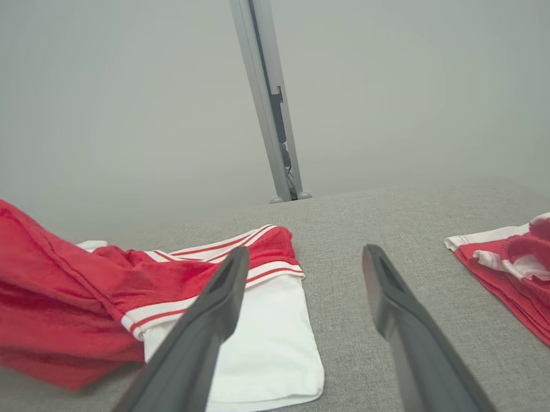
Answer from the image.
Input: What is the Euclidean distance between the point at 442,254 and the white sleeve at 262,338? No need to be exact.
Output: Approximately 192 millimeters.
Input: How far back from the lens is the white sleeve at 262,338? No need to be exact.
Output: Approximately 228 millimeters.
Input: how far is the point at 10,265 from the point at 274,275 in real life
No need to be exact.
Output: Approximately 191 millimeters.
Input: Is the point at 416,171 further back in the scene than the point at 129,276?
Output: Yes.
Input: I'd like the distance from the camera to the point at 442,174. No need to be exact.
Output: Approximately 689 millimeters.
Input: Distance of the point at 10,265 from the lens? No need to be exact.
Output: Approximately 191 millimeters.
